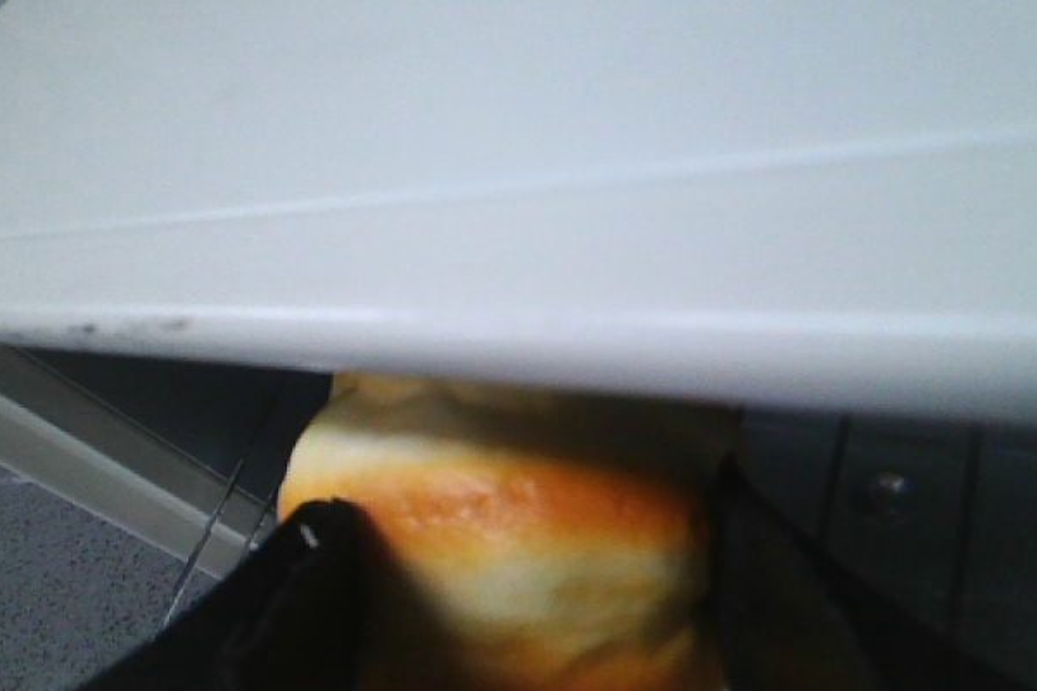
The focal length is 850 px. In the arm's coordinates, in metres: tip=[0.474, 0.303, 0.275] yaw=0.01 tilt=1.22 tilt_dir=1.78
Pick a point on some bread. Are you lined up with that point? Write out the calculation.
Bread: pixel (538, 534)
Going straight down, the gripper lands at: (533, 559)
Gap right in the image: about 0.012 m
Gap up in the image: about -0.011 m, after correcting for the viewing angle (in raw pixels, the point is above the landing spot)
Image right, in the arm's axes = (cos(yaw), sin(yaw)) = (cos(0.01), sin(0.01)) = (1.000, 0.010)
Image up, in the arm's axes = (-sin(yaw), cos(yaw)) = (-0.010, 1.000)
Move = gap right * image right + gap up * image up = 0.012 * (1.000, 0.010) + (-0.011) * (-0.010, 1.000) = (0.012, -0.011) m
New position = tip + move = (0.474, 0.303) + (0.012, -0.011) = (0.486, 0.292) m
Distance to move = sqrt(0.012^2 + (-0.011)^2) = 0.016 m
Lined up (within 0.02 m)? 0.016 < 0.02, so yes
